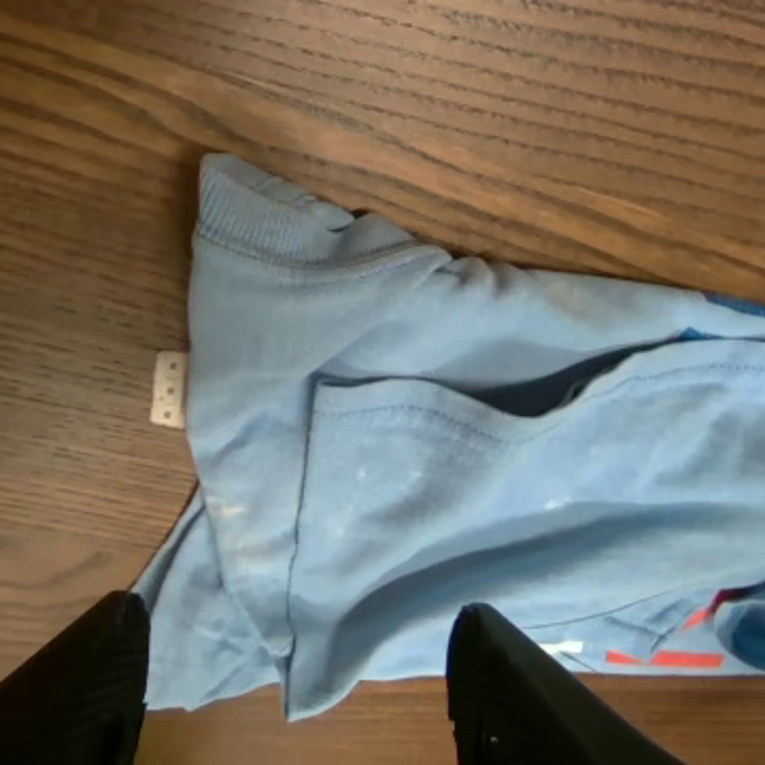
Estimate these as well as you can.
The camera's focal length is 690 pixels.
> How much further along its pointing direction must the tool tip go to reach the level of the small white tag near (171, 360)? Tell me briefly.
12.2 centimeters.
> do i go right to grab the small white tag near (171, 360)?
no
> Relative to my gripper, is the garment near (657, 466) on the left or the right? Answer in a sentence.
The answer is right.
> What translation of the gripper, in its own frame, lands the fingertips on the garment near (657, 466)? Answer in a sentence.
It's 12.0 centimeters to the right, 5.4 centimeters down and 12.5 centimeters forward.
